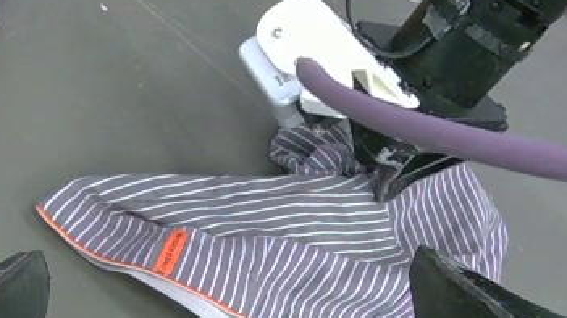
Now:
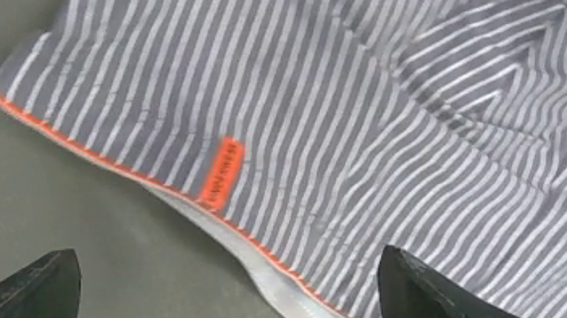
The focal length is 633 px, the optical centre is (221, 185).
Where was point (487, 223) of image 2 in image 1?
hidden
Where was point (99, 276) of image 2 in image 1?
out of view
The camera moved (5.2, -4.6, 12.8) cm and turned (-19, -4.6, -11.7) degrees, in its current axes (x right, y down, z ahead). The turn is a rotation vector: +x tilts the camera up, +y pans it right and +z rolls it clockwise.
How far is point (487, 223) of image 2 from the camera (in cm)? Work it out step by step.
Same point in image 1: hidden, so can't triangulate
Estimated depth ≈ 29.0 cm
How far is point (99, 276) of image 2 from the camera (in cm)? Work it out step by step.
Same point in image 1: out of view, so can't triangulate
Estimated depth ≈ 23.8 cm
